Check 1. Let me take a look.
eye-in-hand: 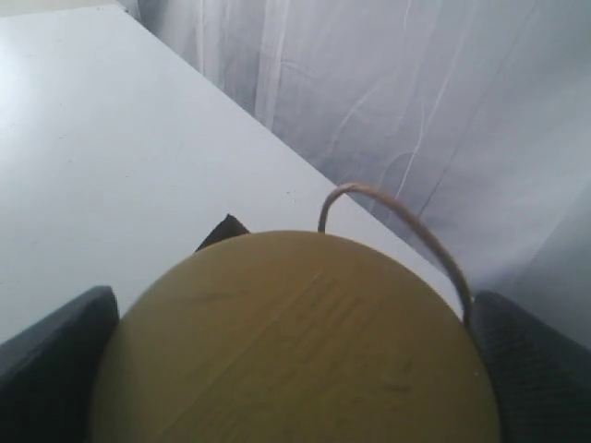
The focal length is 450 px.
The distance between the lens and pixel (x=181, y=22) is 1.071 m.
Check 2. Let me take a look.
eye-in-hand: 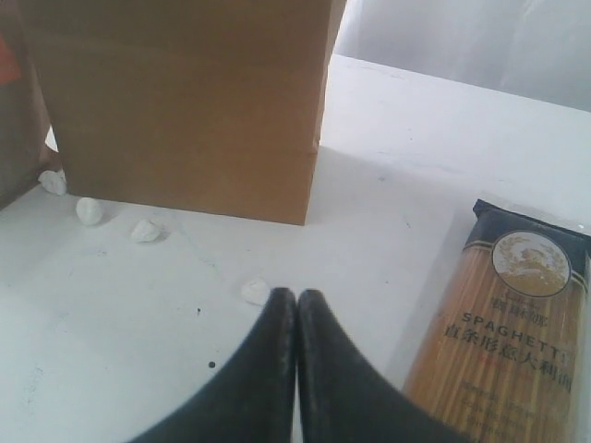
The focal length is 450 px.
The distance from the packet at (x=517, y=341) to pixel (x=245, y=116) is 0.229 m.
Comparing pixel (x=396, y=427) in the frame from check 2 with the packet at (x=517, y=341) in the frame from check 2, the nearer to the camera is pixel (x=396, y=427) in the frame from check 2.
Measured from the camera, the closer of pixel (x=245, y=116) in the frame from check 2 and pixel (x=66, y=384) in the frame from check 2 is pixel (x=66, y=384) in the frame from check 2.
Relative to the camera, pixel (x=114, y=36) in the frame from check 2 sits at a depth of 0.303 m.
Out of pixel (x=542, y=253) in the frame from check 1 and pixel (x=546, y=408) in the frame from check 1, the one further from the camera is pixel (x=542, y=253) in the frame from check 1.
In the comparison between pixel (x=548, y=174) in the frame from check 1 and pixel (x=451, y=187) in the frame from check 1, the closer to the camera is pixel (x=548, y=174) in the frame from check 1.
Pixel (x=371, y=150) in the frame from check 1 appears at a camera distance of 0.750 m.
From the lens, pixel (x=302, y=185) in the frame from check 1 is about 0.703 m away.
